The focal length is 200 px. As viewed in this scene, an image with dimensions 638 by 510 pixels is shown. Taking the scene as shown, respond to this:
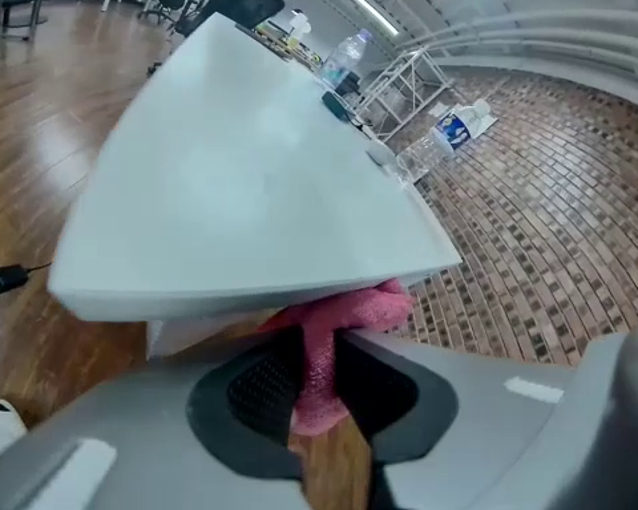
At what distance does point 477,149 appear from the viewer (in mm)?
1258

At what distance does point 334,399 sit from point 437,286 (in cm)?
128.0

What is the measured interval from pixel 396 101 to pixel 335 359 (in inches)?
154.33

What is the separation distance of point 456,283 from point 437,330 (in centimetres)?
28.9

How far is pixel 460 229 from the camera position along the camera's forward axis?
46.31 inches

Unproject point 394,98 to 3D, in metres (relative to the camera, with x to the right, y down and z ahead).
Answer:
(1.300, -2.595, 2.669)

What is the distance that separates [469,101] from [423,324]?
2.31 meters

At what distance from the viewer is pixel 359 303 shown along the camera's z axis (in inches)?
4.30

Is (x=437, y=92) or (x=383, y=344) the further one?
(x=437, y=92)

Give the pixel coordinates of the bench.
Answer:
(242, 189)

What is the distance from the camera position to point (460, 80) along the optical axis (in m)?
1.72

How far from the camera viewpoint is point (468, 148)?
1345 millimetres

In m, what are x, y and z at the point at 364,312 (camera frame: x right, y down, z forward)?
(0.025, 0.032, 0.108)

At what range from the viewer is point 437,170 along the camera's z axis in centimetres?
156.0

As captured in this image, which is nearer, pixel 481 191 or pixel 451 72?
pixel 481 191

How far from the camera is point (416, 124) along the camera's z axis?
217.6cm

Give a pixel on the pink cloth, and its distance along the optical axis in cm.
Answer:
[354, 311], 10.7 cm

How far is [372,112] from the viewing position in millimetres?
2855

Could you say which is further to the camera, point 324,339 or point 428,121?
point 428,121
